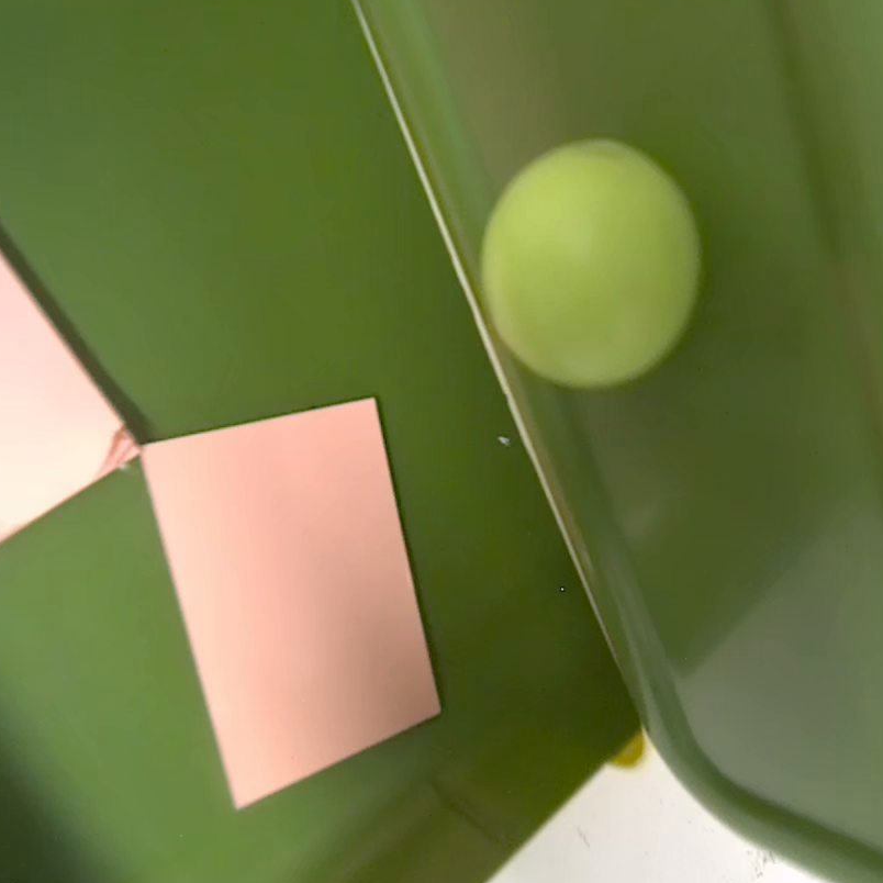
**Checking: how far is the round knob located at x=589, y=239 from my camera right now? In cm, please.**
It's 7.6cm away.

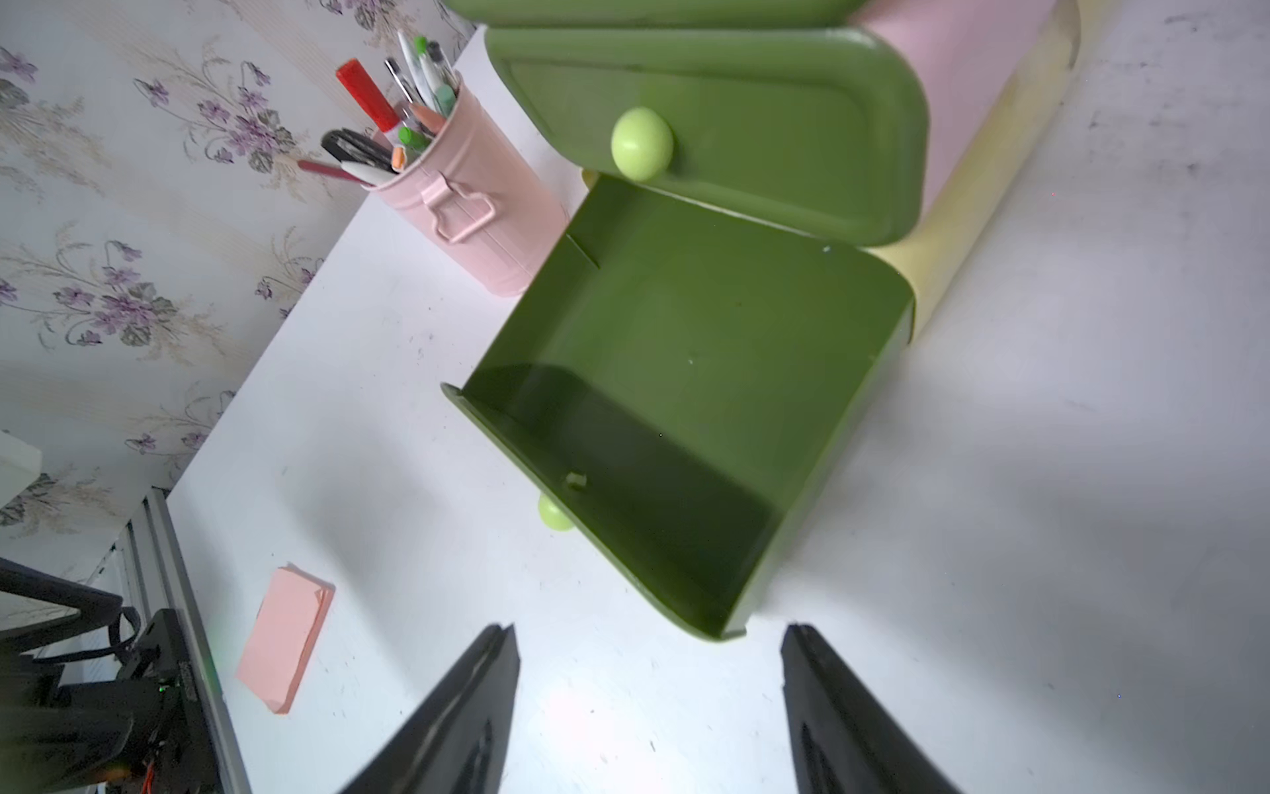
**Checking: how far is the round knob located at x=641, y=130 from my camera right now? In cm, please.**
It's 16.4cm away.

